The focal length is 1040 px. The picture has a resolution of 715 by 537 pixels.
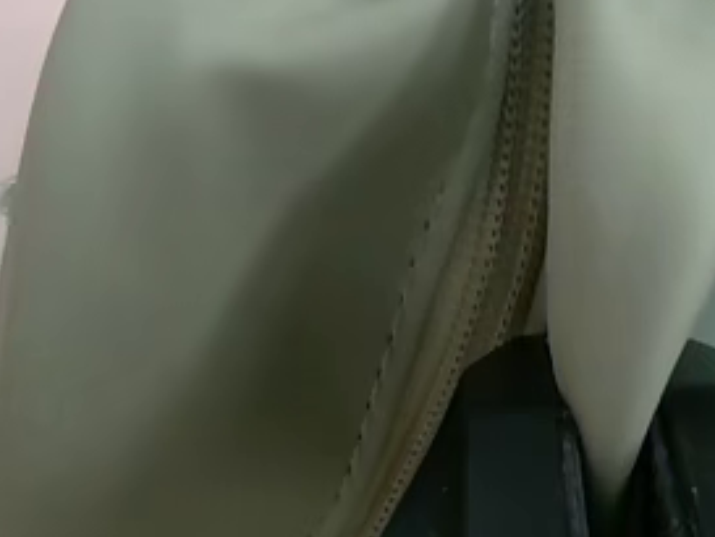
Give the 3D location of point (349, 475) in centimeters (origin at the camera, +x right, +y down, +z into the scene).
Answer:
(0.0, 2.0, 10.1)

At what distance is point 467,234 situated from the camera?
0.313 feet

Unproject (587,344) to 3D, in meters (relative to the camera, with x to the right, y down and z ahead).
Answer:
(0.017, 0.005, 0.073)

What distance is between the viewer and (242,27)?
10.1 cm

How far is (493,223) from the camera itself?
94mm

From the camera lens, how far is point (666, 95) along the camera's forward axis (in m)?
0.079

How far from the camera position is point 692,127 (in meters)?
0.077

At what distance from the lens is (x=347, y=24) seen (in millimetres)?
97

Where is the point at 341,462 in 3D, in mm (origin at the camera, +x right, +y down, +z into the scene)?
(-1, 19, 102)

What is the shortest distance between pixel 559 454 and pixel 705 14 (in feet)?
0.141

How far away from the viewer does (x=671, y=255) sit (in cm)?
7.1

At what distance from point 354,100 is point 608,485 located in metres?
0.043

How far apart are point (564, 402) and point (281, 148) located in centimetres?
3.9

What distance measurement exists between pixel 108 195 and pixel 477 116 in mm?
36

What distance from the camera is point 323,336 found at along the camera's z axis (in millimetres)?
100

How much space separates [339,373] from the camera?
101mm
